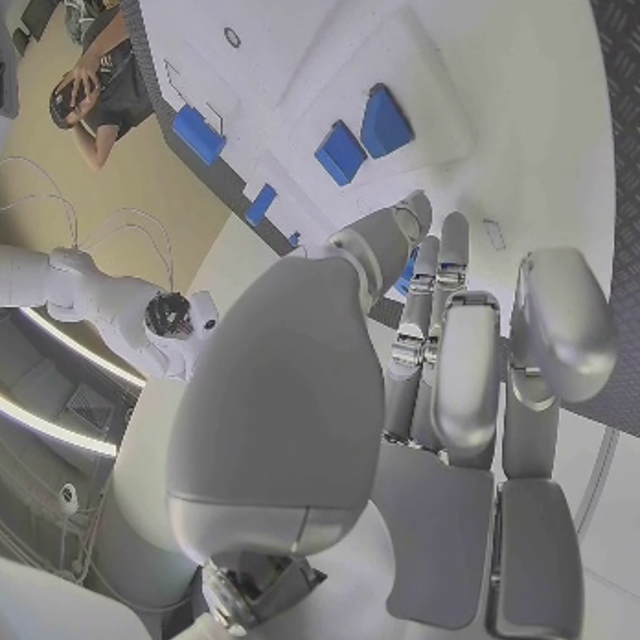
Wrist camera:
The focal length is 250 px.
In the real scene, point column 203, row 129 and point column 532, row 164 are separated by 30.5 centimeters, point to point.
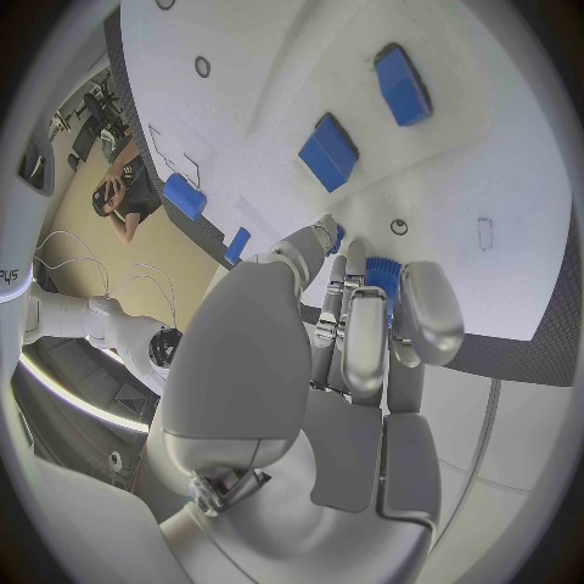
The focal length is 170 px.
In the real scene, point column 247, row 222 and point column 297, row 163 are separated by 9.8 centimeters, point to point.
